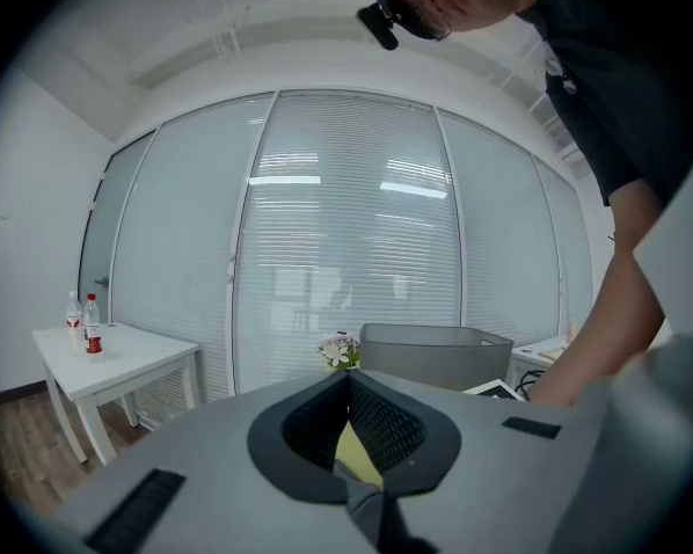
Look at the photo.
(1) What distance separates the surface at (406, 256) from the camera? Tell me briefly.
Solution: The camera is separated from the surface at (406, 256) by 794 mm.
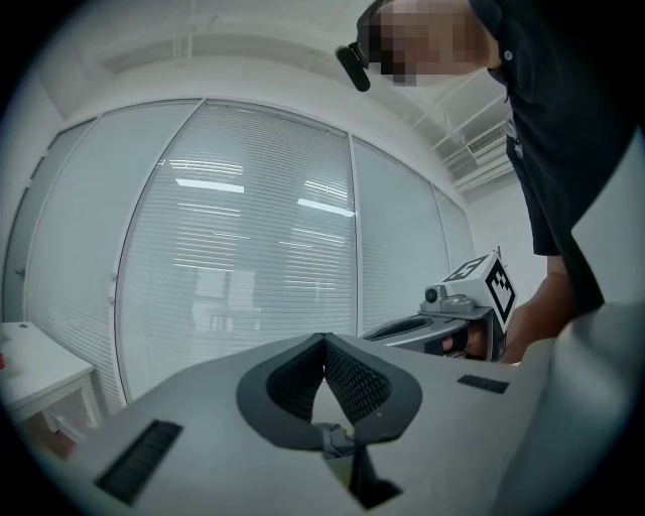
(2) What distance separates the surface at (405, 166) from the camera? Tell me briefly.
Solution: The camera is separated from the surface at (405, 166) by 1218 mm.
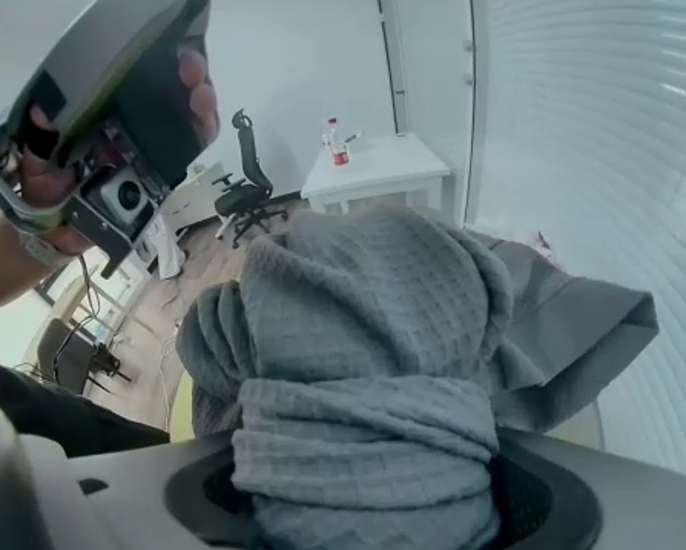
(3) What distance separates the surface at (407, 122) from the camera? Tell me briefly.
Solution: The camera is separated from the surface at (407, 122) by 1474 mm.
